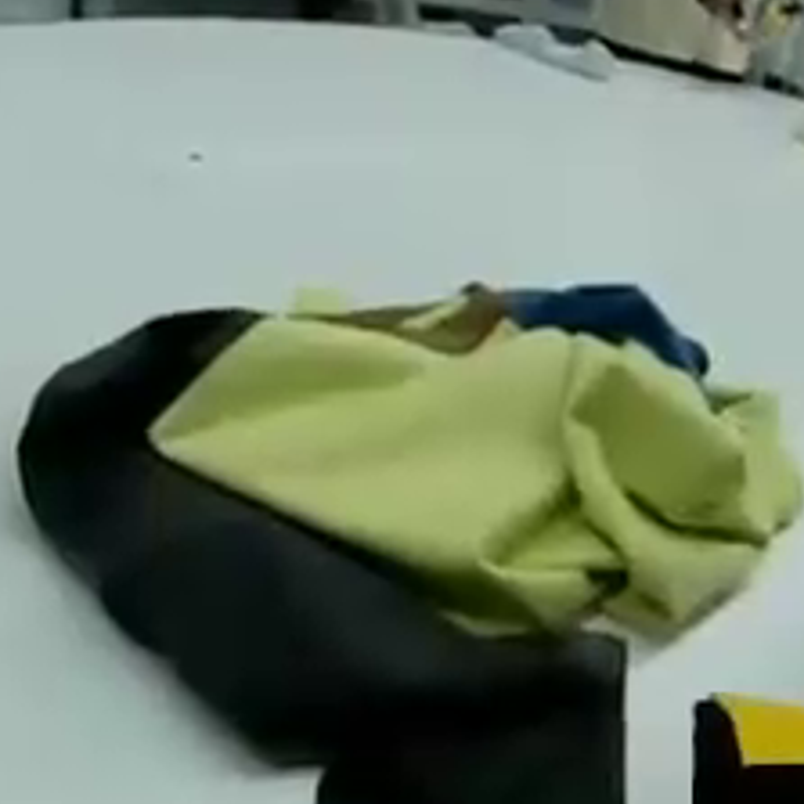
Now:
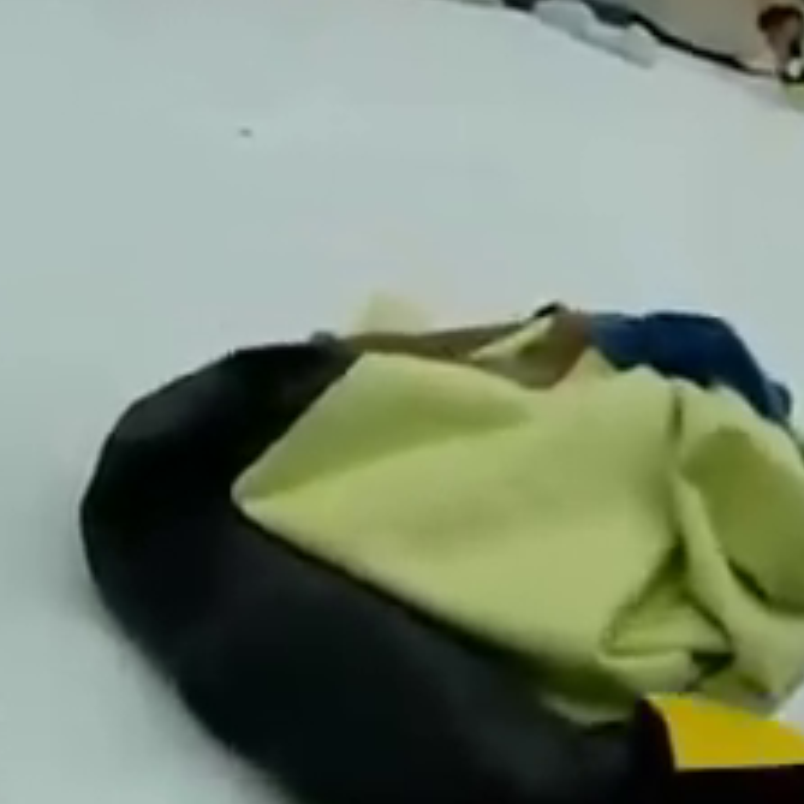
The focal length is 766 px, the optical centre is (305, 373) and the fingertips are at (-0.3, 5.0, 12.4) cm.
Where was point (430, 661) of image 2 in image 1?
[331, 577]
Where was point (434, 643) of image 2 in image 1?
[336, 562]
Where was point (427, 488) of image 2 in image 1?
[330, 431]
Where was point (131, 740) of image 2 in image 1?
[56, 650]
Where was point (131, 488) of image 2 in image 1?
[61, 431]
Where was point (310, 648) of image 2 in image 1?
[210, 555]
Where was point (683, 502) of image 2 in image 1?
[573, 437]
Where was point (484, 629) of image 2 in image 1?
[383, 550]
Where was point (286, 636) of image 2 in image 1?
[196, 554]
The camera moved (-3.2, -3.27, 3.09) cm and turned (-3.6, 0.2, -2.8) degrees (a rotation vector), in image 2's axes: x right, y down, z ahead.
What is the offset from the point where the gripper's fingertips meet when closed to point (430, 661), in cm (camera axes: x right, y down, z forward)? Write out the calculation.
Same point in image 1: (331, 577)
Lens distortion: too large to triangulate
Depth by eye ≈ 18.9 cm
Right of the camera ≈ 3.3 cm
Down from the camera ≈ 7.6 cm
From the fingertips = (right, down, depth) - fingertips = (3.3, 7.6, 18.9) - (-0.3, 5.0, 12.4) = (3.6, 2.6, 6.5) cm
Between the fingers? no
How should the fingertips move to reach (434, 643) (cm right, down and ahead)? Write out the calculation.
Same point in image 1: (336, 562)
Lens distortion: too large to triangulate
Depth by eye ≈ 19.4 cm
Right of the camera ≈ 3.5 cm
Down from the camera ≈ 7.2 cm
From the fingertips = (right, down, depth) - fingertips = (3.5, 7.2, 19.4) - (-0.3, 5.0, 12.4) = (3.8, 2.2, 7.0) cm
Between the fingers? no
